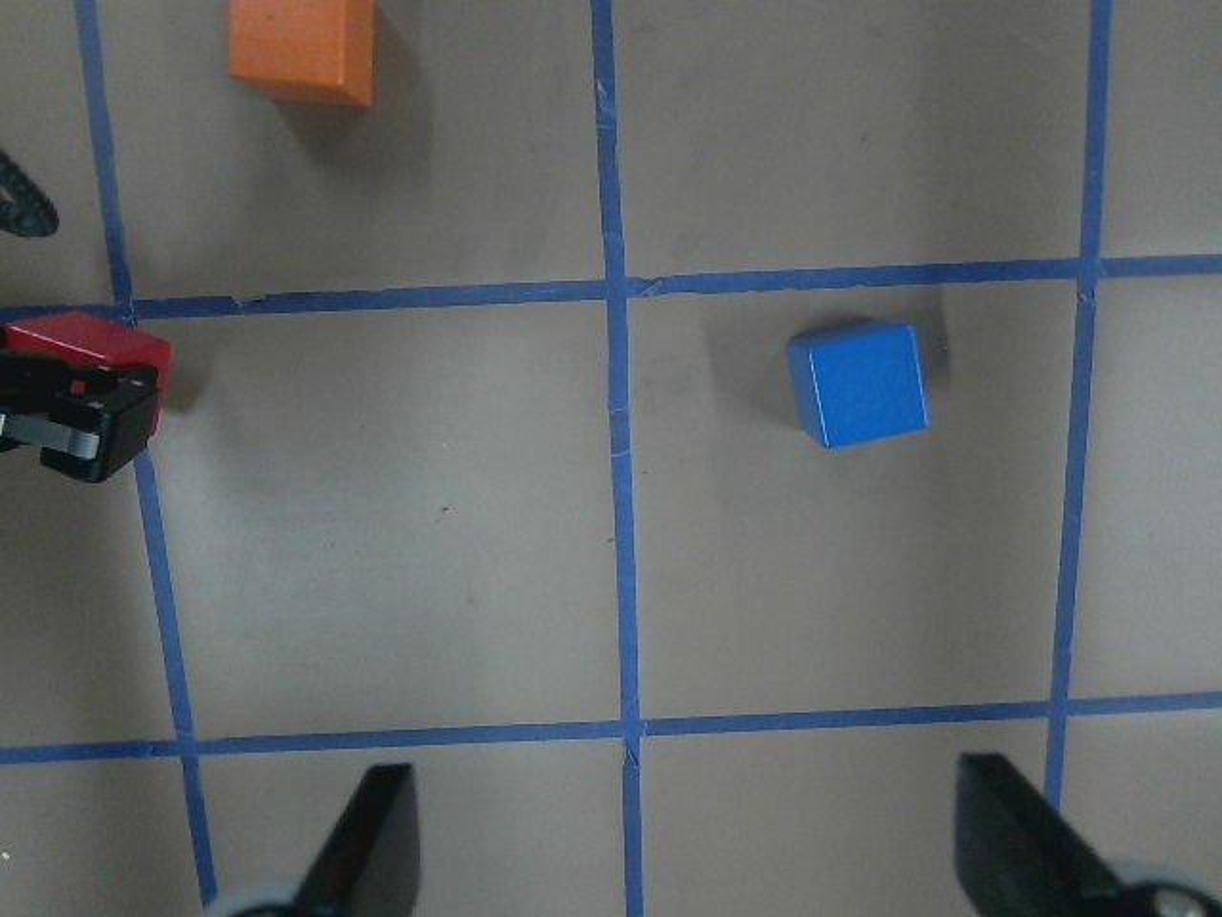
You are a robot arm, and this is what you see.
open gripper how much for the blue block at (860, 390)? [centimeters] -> 5.9 cm
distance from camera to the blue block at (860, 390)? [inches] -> 16.0 in
